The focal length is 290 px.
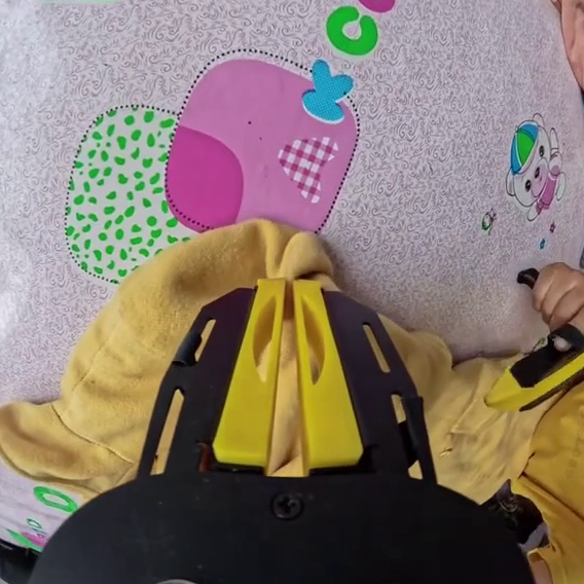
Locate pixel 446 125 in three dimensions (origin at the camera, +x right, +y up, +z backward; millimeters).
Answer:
(132, 138, -198)

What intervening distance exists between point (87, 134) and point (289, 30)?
153 millimetres

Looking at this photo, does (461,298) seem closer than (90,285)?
No

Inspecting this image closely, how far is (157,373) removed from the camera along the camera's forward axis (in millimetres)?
176

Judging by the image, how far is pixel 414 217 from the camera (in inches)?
8.88

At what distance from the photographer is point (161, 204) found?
0.580 ft

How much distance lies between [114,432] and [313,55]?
0.313 meters

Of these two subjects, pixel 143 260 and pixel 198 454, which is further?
pixel 143 260

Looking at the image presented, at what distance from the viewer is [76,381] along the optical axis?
18.0 centimetres

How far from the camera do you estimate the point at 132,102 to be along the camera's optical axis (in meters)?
0.143

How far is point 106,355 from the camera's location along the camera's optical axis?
172 mm

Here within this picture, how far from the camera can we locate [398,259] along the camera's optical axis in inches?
9.42

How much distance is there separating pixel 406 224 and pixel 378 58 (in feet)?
0.442

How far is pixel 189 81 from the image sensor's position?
0.147 meters

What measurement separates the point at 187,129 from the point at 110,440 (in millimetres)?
243

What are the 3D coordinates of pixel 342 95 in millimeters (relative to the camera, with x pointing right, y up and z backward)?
(37, 138, -173)

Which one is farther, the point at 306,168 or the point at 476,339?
the point at 476,339

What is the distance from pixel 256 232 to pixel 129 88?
0.431 feet

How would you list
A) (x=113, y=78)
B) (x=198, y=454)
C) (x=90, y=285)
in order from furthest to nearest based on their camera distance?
(x=90, y=285) → (x=113, y=78) → (x=198, y=454)

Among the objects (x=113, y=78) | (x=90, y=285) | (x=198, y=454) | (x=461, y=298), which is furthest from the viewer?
(x=461, y=298)

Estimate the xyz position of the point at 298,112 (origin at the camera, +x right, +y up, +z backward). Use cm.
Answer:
(0.5, 12.1, -17.2)

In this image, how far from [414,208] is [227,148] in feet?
0.510

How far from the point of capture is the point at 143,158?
16.1cm
